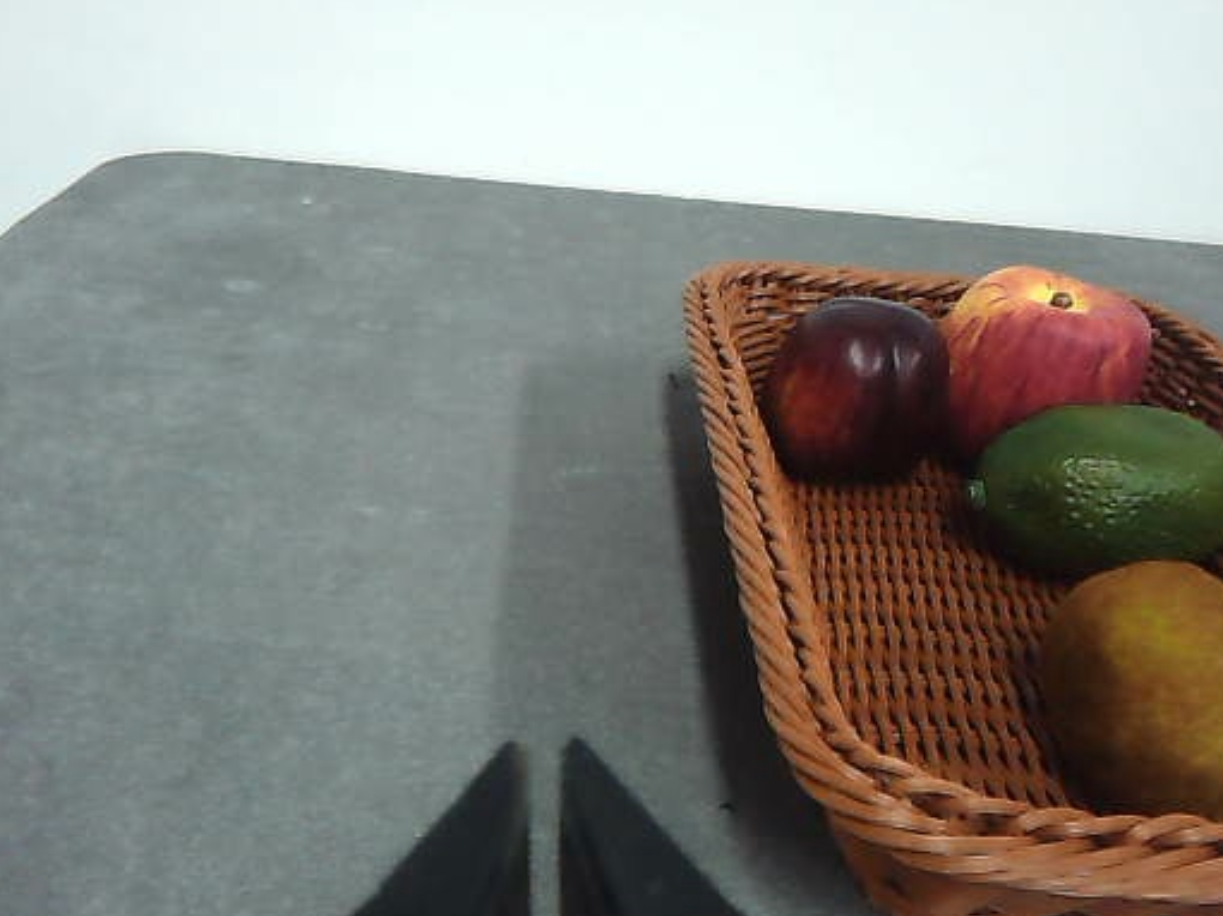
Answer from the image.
Q: If you cut the photo vertically between the green fruit seen at (1085, 487) and the dark purple fruit seen at (854, 392), would the dark purple fruit seen at (854, 392) be on the left-hand piece? Format: JSON
A: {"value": "yes"}
Q: If the camera were centred on the dark purple fruit seen at (854, 392) and should pan to centre the green fruit seen at (1085, 487), which pan direction would be an error, left or right? Format: JSON
A: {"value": "left"}
Q: Suppose the brown wicker basket seen at (893, 629) gets flicked horizontally so it crosses the whole picture before leaving. Does it go right or left? Format: JSON
A: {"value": "left"}
